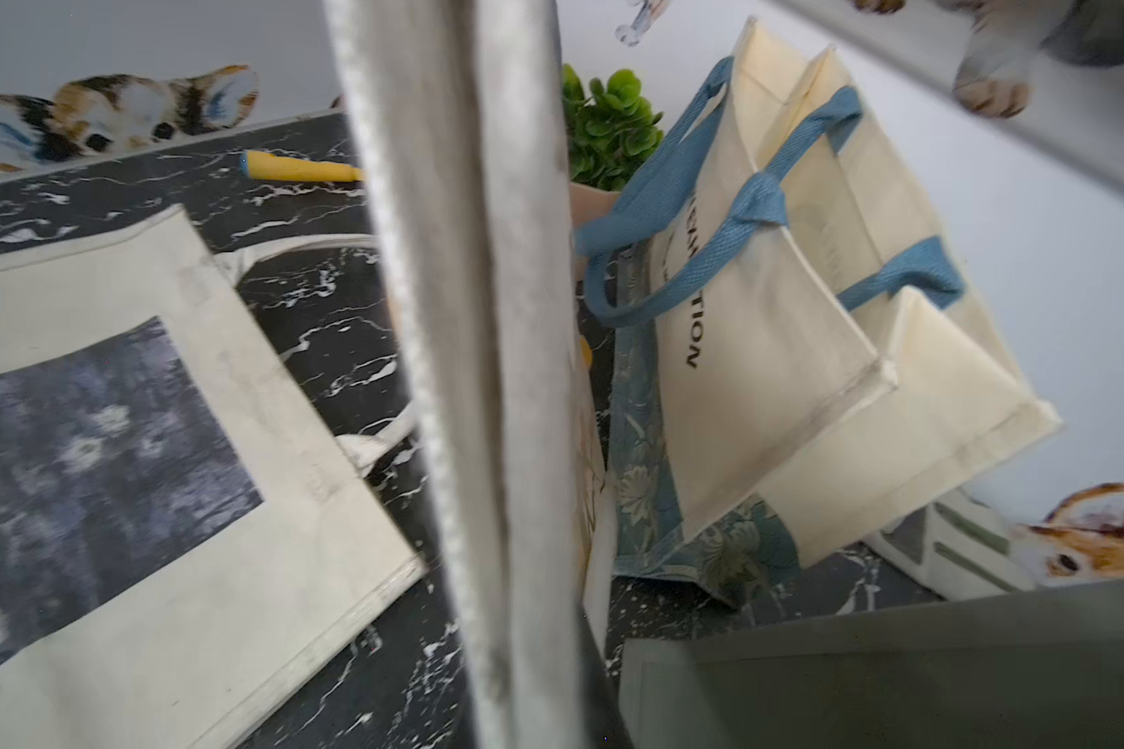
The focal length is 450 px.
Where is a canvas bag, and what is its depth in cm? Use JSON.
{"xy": [821, 388], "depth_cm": 17.2}
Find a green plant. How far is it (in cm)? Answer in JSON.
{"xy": [611, 120], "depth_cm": 37.7}
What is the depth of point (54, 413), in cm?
28.5
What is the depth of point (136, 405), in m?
0.297
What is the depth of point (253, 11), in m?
0.498
